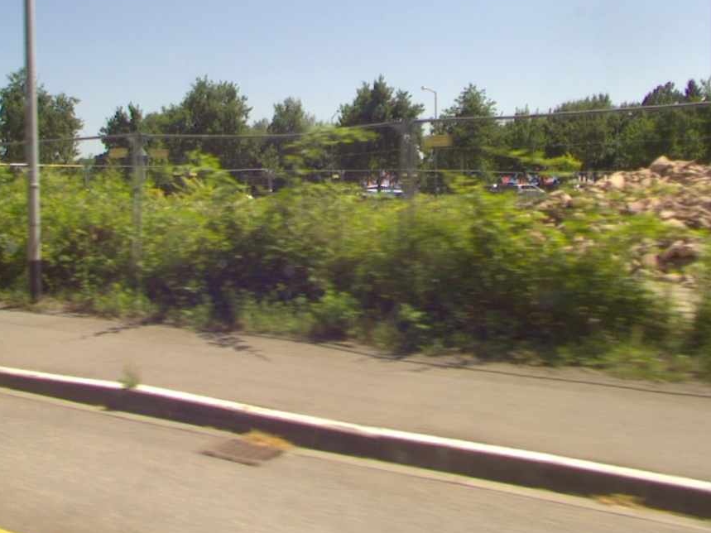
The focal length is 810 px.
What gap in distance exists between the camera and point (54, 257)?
10.1 meters

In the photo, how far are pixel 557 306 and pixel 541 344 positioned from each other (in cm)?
35

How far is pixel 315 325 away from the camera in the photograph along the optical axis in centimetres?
777

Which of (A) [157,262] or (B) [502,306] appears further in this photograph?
(A) [157,262]

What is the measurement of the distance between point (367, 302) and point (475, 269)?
3.58ft

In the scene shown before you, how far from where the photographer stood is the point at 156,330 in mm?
8233

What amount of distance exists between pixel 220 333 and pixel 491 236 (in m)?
2.75

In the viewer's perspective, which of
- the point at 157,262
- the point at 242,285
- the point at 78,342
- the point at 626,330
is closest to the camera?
the point at 626,330

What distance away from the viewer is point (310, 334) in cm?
772

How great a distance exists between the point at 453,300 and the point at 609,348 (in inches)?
55.6

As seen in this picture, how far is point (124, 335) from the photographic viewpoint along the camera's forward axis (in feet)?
26.4

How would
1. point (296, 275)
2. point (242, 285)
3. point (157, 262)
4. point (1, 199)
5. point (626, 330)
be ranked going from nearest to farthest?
1. point (626, 330)
2. point (296, 275)
3. point (242, 285)
4. point (157, 262)
5. point (1, 199)

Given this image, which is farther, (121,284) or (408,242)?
(121,284)

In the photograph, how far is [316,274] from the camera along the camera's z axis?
840cm

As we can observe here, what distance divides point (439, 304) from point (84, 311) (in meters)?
4.12

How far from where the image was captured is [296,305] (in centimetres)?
844

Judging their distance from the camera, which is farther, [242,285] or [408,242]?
[242,285]

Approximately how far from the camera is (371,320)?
26.0ft

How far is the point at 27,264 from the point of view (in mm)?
10281

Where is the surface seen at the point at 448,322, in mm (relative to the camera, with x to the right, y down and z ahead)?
(808, 468, 7491)

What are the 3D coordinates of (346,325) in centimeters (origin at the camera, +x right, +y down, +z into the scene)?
(-11, 52, 769)

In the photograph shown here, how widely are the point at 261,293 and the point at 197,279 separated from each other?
0.91 metres

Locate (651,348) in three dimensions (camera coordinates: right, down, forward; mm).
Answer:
(2274, 595, 6708)
